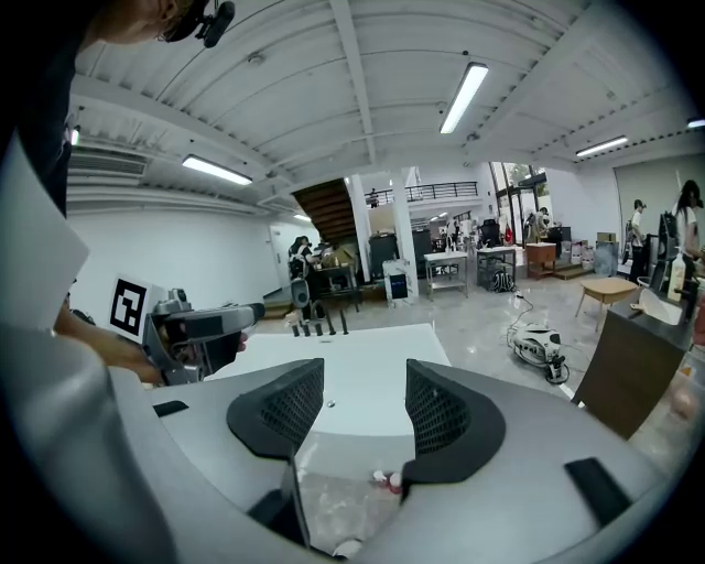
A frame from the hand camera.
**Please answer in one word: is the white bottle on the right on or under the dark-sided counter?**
On

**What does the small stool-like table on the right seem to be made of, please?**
Light-coloured wood

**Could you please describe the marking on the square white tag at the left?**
It has a black square with a blocky white pattern inside it, like a fiducial marker.

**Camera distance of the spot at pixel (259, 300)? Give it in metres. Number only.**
3.8

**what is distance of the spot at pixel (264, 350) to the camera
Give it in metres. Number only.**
1.1

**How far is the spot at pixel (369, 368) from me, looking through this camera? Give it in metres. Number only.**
0.8

